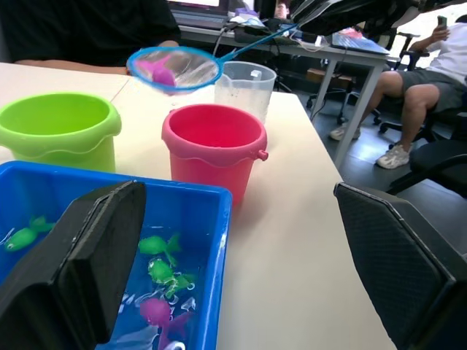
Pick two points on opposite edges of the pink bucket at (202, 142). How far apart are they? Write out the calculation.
Real span: about 9.5 cm
Opposite edges: (162, 126), (252, 163)
Span in pixels = sqrt((252 - 162)^2 + (163 - 126)^2) = 97 px
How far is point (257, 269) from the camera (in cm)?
25.9
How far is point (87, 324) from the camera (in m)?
0.06
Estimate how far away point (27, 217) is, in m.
0.24
